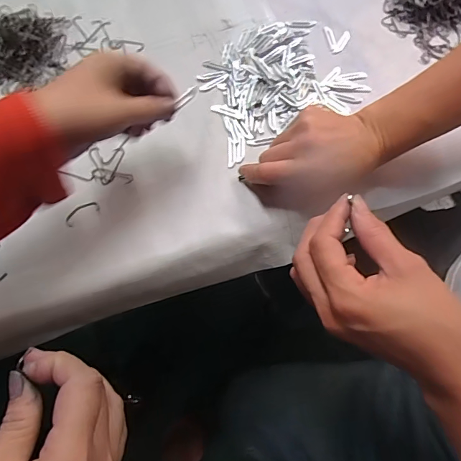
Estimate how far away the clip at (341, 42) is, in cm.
45.4
